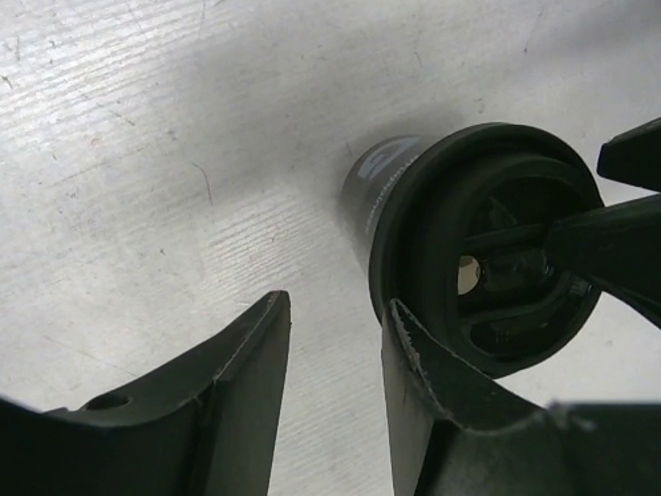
Of the point at (242, 425) and the point at (446, 0), the more remote from the camera is the point at (446, 0).
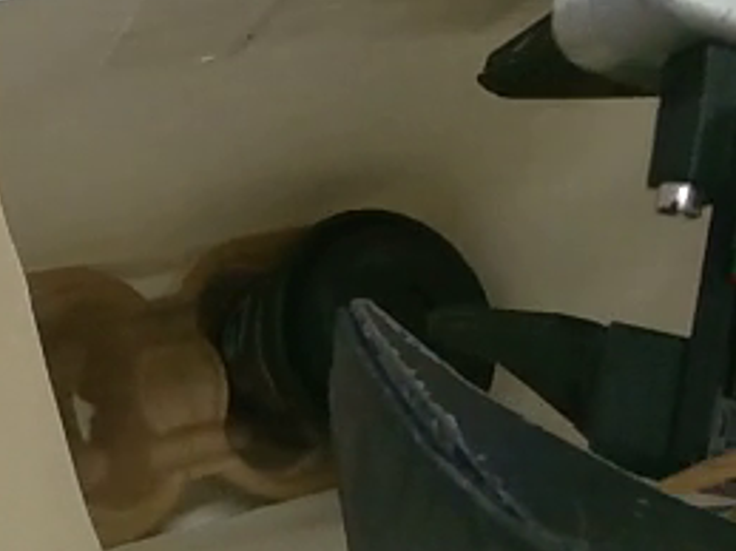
Of the point at (282, 1) and the point at (618, 481), the more remote from the camera is the point at (282, 1).
